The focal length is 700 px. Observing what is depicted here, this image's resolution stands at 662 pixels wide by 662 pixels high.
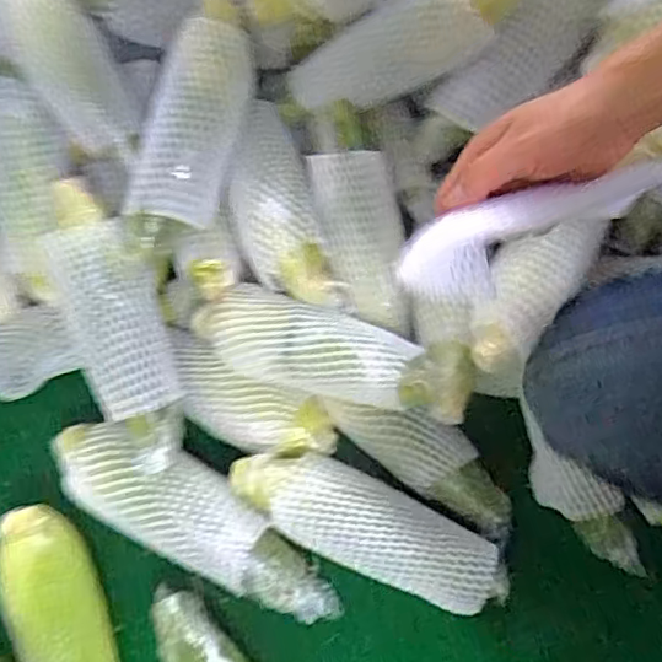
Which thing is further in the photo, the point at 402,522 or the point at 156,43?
the point at 156,43

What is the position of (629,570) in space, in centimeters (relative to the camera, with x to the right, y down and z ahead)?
(25.3, 20.1, 60.4)

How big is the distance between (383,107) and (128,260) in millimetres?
261

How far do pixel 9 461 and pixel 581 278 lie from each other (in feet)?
1.908

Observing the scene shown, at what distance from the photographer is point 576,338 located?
371mm

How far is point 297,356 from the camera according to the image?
1.904ft

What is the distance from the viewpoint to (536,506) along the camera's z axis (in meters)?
0.639

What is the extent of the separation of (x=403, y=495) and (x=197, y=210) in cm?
29.7

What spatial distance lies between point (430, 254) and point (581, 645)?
395mm

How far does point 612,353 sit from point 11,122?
1.747 ft

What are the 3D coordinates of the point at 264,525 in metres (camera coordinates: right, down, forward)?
(-0.054, 0.158, 0.599)

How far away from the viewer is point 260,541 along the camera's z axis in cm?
59.5

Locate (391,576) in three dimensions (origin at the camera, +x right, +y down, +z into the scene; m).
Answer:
(0.049, 0.194, 0.578)

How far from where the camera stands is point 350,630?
2.052ft

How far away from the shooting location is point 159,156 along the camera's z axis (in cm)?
58.1

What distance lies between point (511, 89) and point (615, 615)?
0.450 meters

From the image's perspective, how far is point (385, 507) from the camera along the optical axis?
1.924 ft

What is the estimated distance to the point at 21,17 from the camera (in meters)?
0.599

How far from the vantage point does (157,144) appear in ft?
1.910
